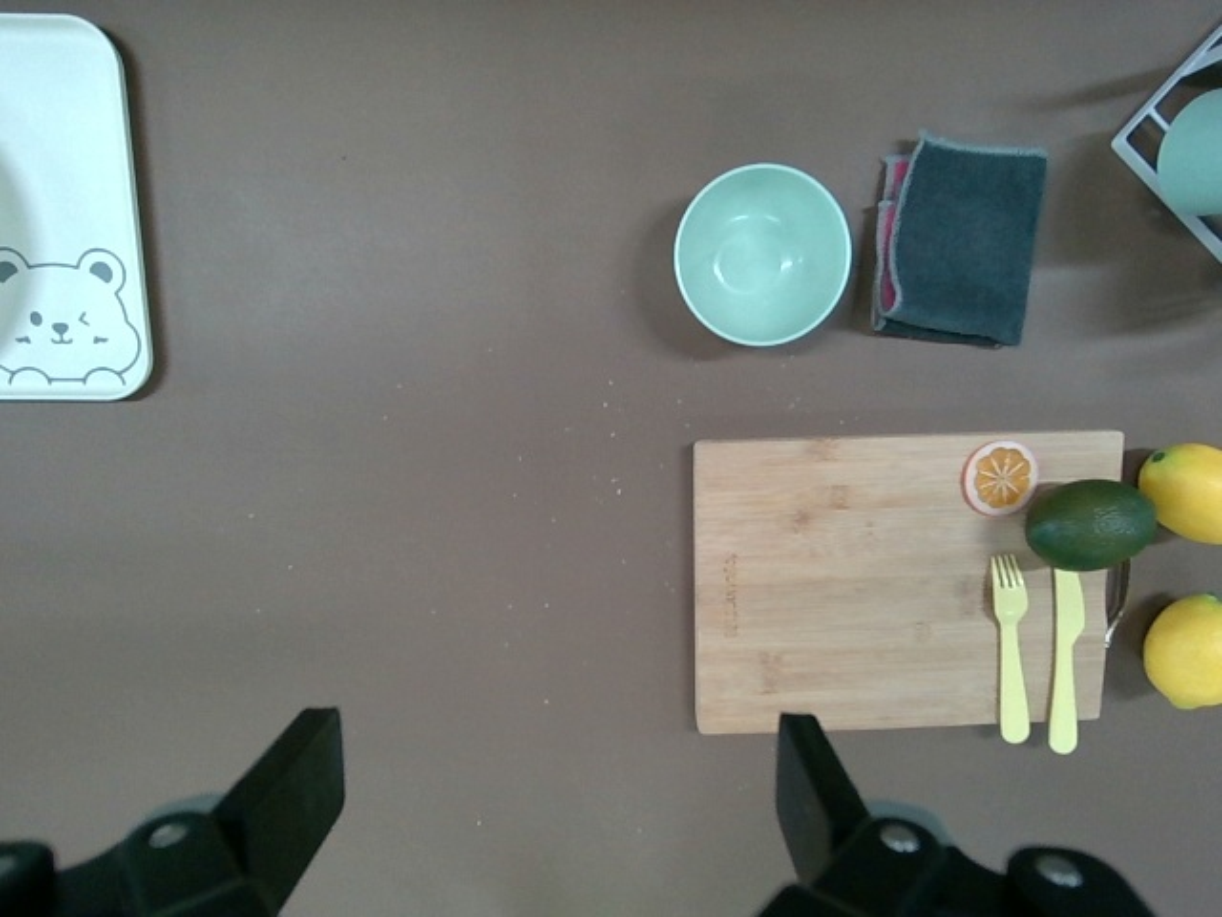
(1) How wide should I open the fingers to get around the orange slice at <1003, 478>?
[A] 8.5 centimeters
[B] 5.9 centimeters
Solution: [B] 5.9 centimeters
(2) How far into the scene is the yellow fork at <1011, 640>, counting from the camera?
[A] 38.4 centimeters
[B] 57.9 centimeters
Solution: [B] 57.9 centimeters
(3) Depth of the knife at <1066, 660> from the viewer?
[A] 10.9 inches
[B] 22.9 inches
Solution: [B] 22.9 inches
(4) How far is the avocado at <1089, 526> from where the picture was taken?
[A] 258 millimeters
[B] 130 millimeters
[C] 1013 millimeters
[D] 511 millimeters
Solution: [D] 511 millimeters
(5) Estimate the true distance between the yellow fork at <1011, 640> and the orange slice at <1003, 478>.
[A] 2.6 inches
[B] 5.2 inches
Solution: [B] 5.2 inches
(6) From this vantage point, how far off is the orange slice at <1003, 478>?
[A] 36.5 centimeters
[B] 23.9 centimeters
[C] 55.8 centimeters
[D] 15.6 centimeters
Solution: [C] 55.8 centimeters
